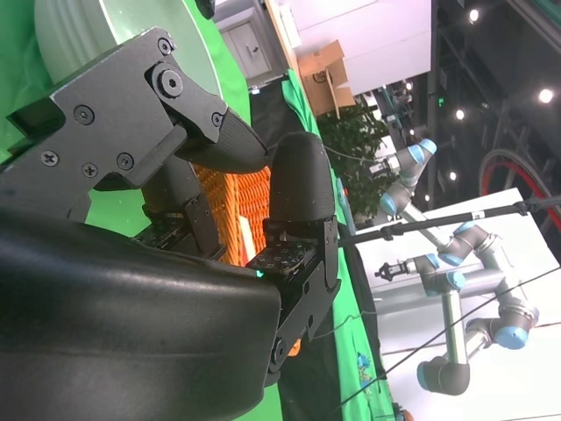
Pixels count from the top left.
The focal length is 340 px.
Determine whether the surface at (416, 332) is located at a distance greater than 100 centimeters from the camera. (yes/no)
Yes.
